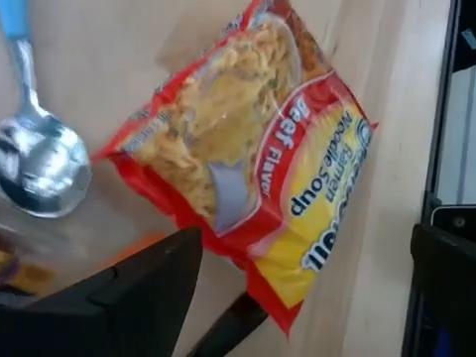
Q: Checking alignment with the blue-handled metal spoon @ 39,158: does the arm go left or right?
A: left
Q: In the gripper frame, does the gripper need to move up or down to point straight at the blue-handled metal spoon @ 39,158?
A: up
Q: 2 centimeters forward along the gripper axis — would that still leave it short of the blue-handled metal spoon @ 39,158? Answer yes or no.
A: no
